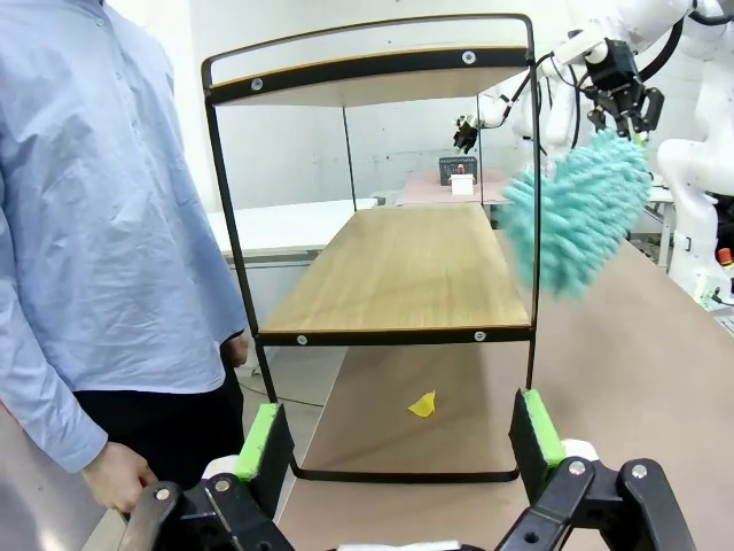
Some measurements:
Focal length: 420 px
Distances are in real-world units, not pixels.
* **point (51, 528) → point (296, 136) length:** 294.3 cm
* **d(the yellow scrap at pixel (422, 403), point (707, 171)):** 80.0 cm
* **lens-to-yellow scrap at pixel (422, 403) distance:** 44.2 cm
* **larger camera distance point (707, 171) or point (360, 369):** point (707, 171)
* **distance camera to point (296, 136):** 304.8 cm
